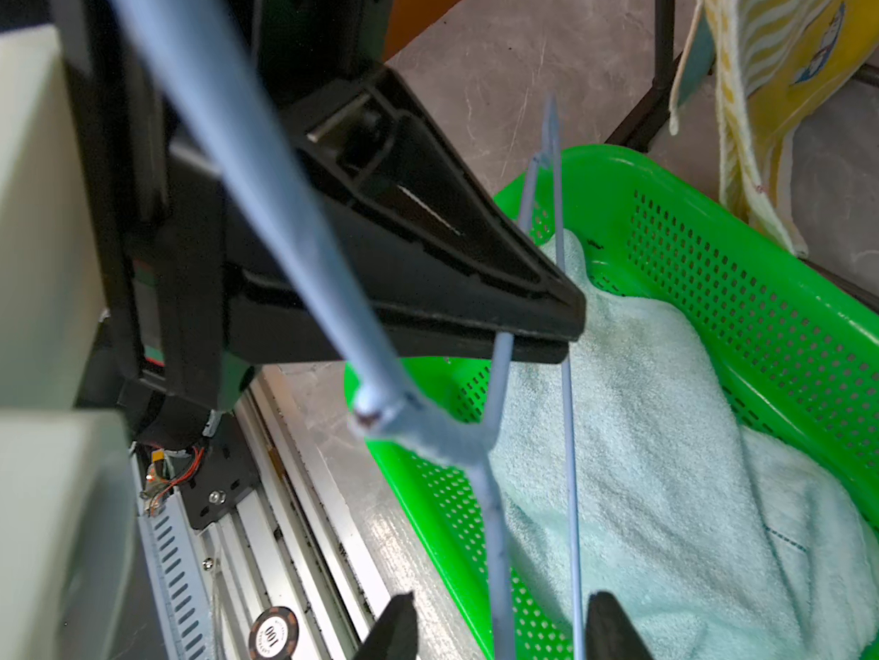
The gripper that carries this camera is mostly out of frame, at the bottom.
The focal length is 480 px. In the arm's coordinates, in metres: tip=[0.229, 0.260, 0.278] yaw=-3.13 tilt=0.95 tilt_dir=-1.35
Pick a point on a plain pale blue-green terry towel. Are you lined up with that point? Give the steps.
Plain pale blue-green terry towel: at (731, 547)
Going straight down, the gripper lands at: (608, 604)
Error right in the image ≈ 0.078 m
Error up in the image ≈ 0.030 m
Image right, in the arm's axes = (cos(yaw), sin(yaw)) = (cos(-3.13), sin(-3.13)) = (-1.000, -0.012)
Image up, in the arm's axes = (-sin(yaw), cos(yaw)) = (0.012, -1.000)
Move = error right × image right + error up × image up = 0.078 × (-1.000, -0.012) + 0.030 × (0.012, -1.000) = (-0.078, -0.031) m
New position = tip + move = (0.229, 0.260) + (-0.078, -0.031) = (0.151, 0.229) m
Length of the move = √((-0.078)² + (-0.031)²) = 0.084 m
Lined up (within 0.02 m)? 0.084 ≥ 0.02, so no
